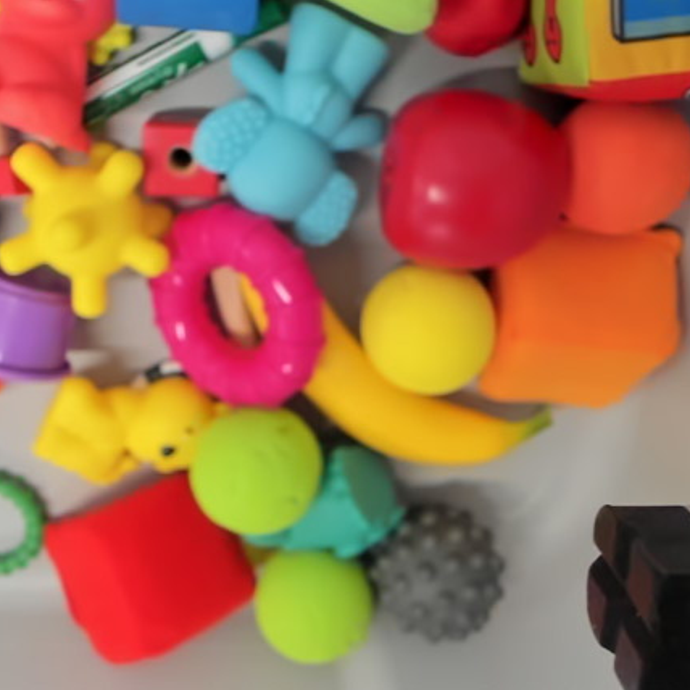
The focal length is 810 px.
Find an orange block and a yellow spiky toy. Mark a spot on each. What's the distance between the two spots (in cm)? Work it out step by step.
Orange block: at (584, 315), depth ≈ 36.4 cm
Yellow spiky toy: at (84, 224), depth ≈ 33.7 cm
Gap in the image plane ≈ 21.8 cm
Depth gap = 36.4 − 33.7 = 2.7 cm
Total distance = √(gap in the image plane² + depth gap²) = √(21.8² + 2.7²) = 22.0 cm
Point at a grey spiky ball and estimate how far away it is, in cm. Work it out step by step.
Location: (436, 571)
Edges: (391, 532), (490, 618)
Size in pixels = √((490 − 391)² + (618 − 532)²) = 131 px
True size ≈ 6.3 cm
Depth = focal length × true size ÷ size in pixels = 810 × 6.3 ÷ 131 = 39.0 cm
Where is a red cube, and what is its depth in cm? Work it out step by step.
Location: (145, 566)
Edges: (123, 495), (182, 643)
Size in pixels = √((182 − 123)² + (643 − 495)²) = 159 px
True size ≈ 8.0 cm
Depth = focal length × true size ÷ size in pixels = 810 × 8.0 ÷ 159 = 40.8 cm
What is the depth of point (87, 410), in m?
0.384
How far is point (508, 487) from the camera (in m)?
0.447
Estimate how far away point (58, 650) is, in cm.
44.5
